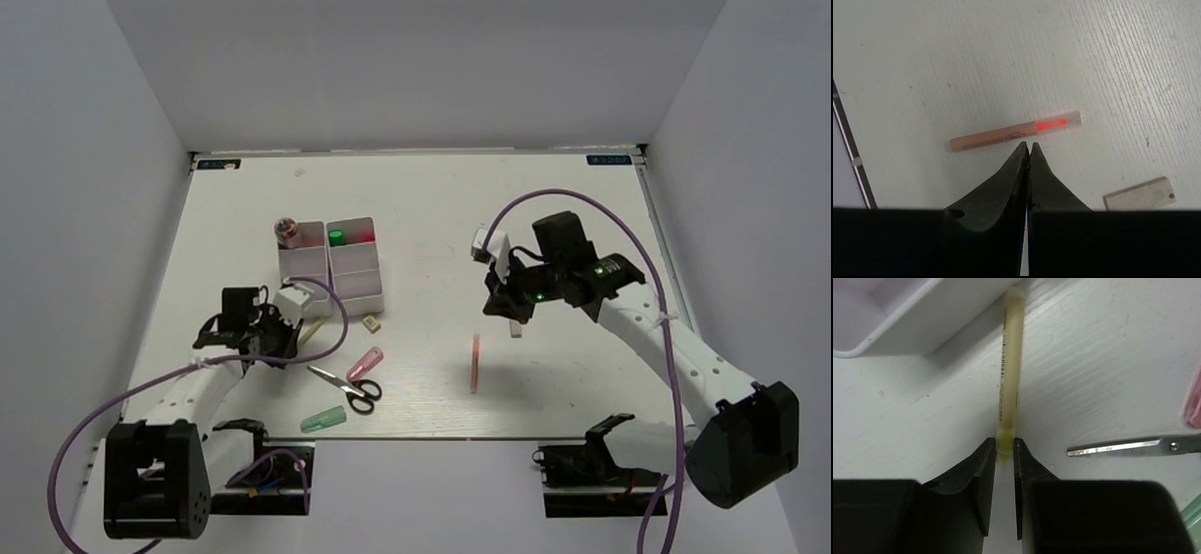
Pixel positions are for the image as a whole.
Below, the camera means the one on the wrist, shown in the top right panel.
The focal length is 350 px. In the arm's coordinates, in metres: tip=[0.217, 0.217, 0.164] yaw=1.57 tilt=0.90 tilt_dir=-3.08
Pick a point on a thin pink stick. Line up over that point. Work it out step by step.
Thin pink stick: pixel (1013, 132)
Going straight down, the gripper lands at: (1049, 132)
Gap right in the image ~ -0.030 m
Gap up in the image ~ 0.001 m
Image right, in the arm's axes = (cos(yaw), sin(yaw)) = (cos(1.57), sin(1.57)) = (0.001, 1.000)
Image up, in the arm's axes = (-sin(yaw), cos(yaw)) = (-1.000, 0.001)
Move = gap right * image right + gap up * image up = -0.030 * (0.001, 1.000) + 0.001 * (-1.000, 0.001) = (-0.001, -0.030) m
New position = tip + move = (0.217, 0.217) + (-0.001, -0.030) = (0.216, 0.187) m
Length of the move = sqrt((-0.001)**2 + (-0.030)**2) = 0.030 m
Lined up to begin with (within 0.02 m)? 0.030 >= 0.02, so no
